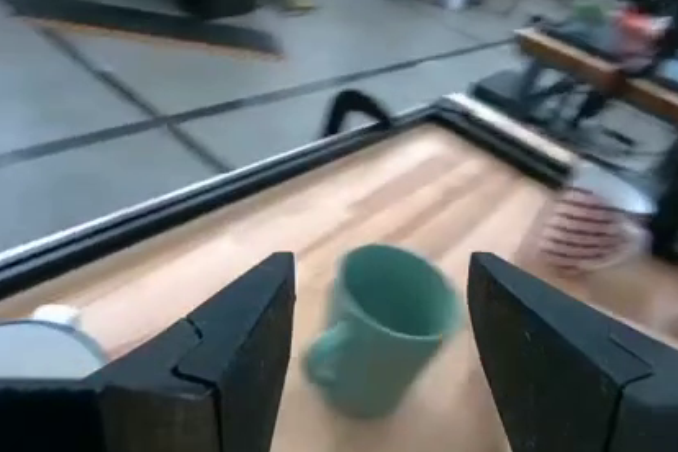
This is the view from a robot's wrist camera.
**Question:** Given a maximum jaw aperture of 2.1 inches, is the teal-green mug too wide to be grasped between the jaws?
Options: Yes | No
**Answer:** Yes

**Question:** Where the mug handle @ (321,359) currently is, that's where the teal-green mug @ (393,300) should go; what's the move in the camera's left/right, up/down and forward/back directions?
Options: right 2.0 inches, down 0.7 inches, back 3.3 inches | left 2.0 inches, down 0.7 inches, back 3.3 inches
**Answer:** left 2.0 inches, down 0.7 inches, back 3.3 inches

